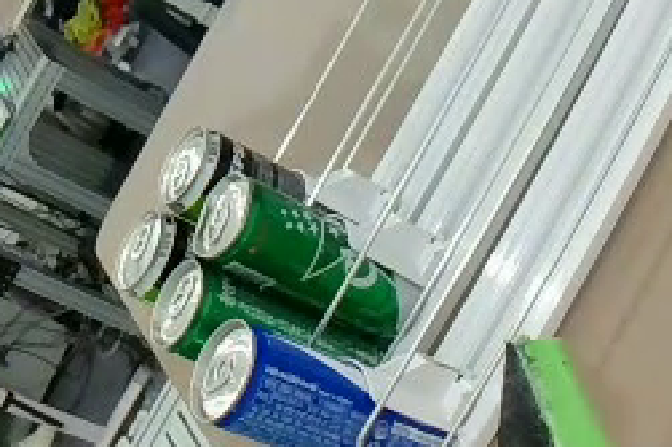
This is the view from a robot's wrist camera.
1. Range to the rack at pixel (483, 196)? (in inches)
22.3 inches
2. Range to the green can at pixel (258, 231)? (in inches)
19.7 inches
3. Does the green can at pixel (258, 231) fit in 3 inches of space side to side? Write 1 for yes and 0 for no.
1
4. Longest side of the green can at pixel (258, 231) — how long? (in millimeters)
124 millimeters
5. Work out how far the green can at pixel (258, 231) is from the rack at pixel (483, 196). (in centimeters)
14.7 centimeters
